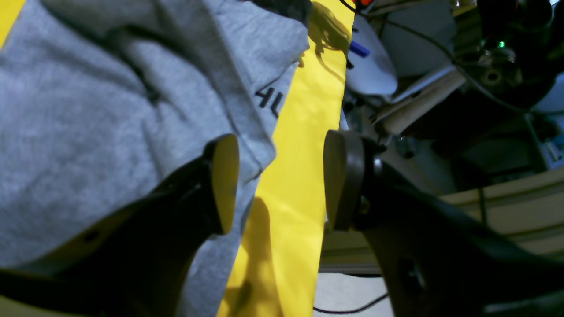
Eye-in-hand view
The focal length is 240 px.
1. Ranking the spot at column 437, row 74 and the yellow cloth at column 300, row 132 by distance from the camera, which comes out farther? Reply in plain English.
The spot at column 437, row 74, by depth.
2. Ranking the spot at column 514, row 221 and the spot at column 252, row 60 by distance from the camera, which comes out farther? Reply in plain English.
The spot at column 252, row 60, by depth.
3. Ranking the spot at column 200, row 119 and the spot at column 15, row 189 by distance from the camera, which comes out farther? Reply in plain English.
The spot at column 200, row 119, by depth.
